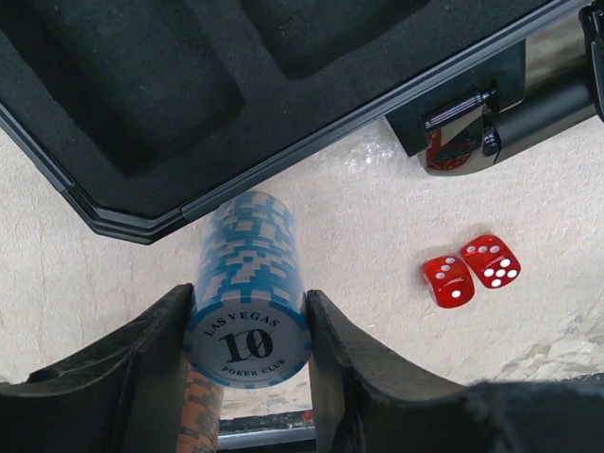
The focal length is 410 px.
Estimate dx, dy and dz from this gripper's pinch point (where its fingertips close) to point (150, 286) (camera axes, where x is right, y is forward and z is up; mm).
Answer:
(-55, 44, -4)

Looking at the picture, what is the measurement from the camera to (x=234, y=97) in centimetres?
10.4

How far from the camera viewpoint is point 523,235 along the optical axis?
0.646ft

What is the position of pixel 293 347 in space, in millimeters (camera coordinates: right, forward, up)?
(-3, 125, -37)

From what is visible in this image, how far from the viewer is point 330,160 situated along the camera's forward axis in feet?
0.55

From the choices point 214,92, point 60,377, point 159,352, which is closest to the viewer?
point 60,377

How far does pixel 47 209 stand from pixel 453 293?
182 millimetres

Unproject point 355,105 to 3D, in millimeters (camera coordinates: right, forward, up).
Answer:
(13, 104, 31)

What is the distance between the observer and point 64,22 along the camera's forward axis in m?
0.10

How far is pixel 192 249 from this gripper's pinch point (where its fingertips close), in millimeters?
50

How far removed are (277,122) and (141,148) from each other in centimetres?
4.2

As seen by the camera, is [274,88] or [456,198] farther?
[456,198]

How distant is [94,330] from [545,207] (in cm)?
22.6

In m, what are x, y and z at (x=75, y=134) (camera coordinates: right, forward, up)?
(-0.059, 0.101, 0.024)

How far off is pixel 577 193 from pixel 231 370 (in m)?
0.17

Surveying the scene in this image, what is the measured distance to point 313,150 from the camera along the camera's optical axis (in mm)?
109

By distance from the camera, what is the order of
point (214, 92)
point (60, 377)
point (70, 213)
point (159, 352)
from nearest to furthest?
point (60, 377) → point (159, 352) → point (214, 92) → point (70, 213)

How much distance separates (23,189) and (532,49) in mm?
205

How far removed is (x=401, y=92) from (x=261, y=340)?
3.14 inches

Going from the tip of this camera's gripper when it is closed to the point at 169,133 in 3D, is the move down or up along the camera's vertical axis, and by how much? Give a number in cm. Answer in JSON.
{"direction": "up", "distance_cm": 5.2}

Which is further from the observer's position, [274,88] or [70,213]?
[70,213]

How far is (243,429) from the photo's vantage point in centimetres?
25.4

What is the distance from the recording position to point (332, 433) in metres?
0.09

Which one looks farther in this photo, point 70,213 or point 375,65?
point 70,213

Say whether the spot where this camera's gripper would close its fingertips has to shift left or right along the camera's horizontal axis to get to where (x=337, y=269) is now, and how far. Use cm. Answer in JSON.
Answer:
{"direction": "right", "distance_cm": 3.5}

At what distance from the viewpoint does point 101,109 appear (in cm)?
11.1

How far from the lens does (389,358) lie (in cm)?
8.6
